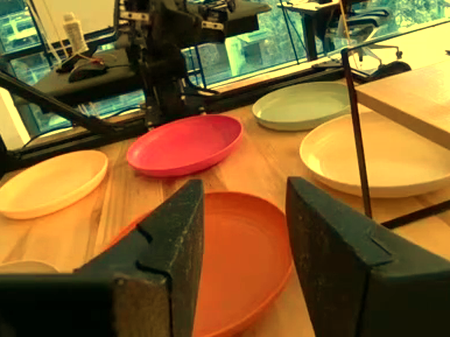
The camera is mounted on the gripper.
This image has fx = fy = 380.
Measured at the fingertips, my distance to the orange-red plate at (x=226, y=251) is 304 mm.
